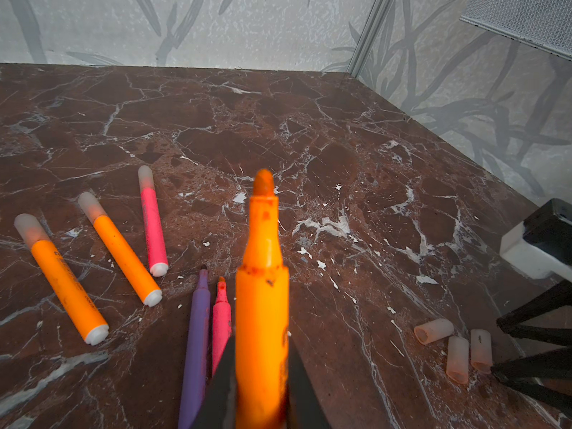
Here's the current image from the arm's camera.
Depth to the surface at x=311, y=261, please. 10.7 inches
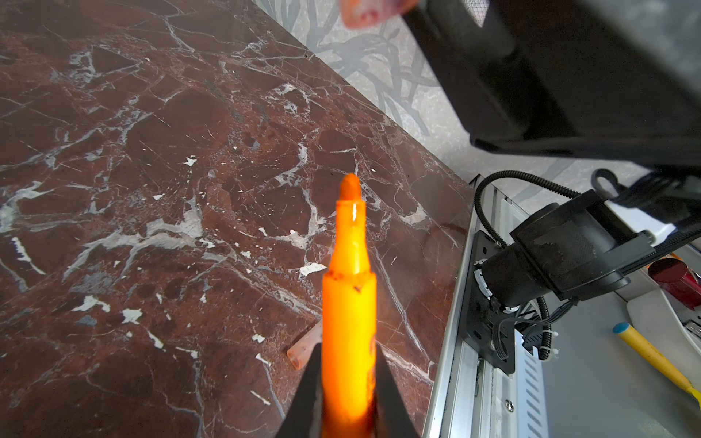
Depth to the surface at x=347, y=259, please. 2.4 inches
